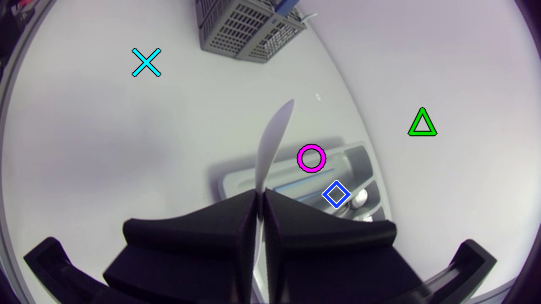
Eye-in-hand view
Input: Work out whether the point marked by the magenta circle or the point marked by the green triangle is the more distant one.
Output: The point marked by the green triangle.
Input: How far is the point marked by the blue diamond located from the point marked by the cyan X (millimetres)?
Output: 383 mm.
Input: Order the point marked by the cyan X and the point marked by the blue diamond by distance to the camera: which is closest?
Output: The point marked by the cyan X.
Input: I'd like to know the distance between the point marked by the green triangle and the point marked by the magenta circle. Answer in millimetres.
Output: 498 mm.
